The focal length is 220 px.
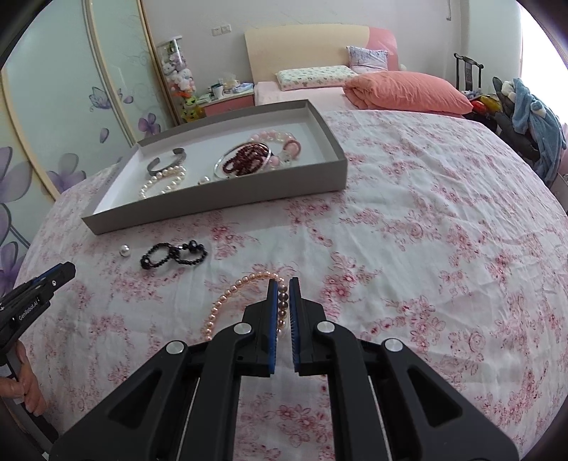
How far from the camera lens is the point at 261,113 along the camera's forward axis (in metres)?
0.326

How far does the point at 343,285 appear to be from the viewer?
5.68 inches

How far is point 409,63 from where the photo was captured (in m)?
1.596

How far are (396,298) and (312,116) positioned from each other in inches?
10.90

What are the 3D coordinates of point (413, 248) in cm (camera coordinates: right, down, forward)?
(10.4, 1.4, 15.3)

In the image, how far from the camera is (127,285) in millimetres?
165

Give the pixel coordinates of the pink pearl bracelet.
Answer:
[231,294]

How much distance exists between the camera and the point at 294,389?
104mm

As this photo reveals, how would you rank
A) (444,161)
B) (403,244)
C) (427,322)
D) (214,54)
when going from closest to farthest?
(427,322), (403,244), (444,161), (214,54)

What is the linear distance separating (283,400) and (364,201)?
0.174 m

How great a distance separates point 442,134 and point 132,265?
47.7cm

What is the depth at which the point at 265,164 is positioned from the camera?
9.13 inches

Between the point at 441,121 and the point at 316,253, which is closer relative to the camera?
the point at 316,253

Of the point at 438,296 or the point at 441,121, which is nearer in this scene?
the point at 438,296

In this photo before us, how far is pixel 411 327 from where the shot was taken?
115 mm

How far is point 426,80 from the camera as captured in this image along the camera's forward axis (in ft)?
2.671

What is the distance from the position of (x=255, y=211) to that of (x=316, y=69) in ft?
6.393

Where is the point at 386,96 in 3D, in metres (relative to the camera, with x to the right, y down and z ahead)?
(0.503, -0.651, 0.834)
